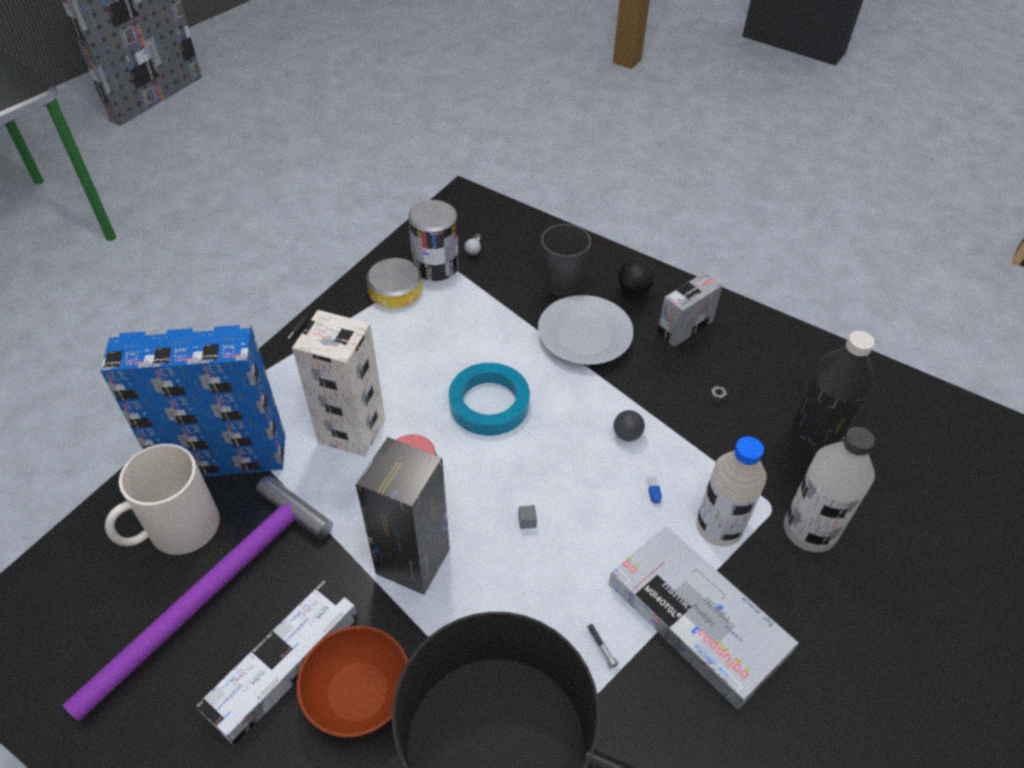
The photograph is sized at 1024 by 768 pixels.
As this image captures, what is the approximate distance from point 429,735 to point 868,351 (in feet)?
2.218

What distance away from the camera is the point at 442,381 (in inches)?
48.75

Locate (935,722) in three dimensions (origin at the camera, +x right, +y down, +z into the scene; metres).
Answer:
(0.463, 0.370, 0.937)

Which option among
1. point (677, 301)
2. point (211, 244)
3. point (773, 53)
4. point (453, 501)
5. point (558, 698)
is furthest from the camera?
point (773, 53)

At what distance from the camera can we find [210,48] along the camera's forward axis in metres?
3.055

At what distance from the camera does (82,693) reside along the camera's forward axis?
91.8cm

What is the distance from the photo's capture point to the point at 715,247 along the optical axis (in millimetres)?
2409

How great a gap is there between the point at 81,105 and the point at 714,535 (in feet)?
8.704

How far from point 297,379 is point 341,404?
192mm

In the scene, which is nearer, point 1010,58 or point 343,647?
point 343,647

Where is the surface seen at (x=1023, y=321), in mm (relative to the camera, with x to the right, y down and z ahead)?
(1335, -163, 2240)

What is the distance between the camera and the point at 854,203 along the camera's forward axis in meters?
2.545

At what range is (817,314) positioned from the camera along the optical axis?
2245mm

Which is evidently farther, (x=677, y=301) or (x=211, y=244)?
(x=211, y=244)

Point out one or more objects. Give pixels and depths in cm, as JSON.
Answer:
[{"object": "plate", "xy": [585, 329], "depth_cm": 130.4}]

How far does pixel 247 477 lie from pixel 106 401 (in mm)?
1085

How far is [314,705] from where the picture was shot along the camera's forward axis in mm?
922

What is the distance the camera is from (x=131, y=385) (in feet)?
3.209
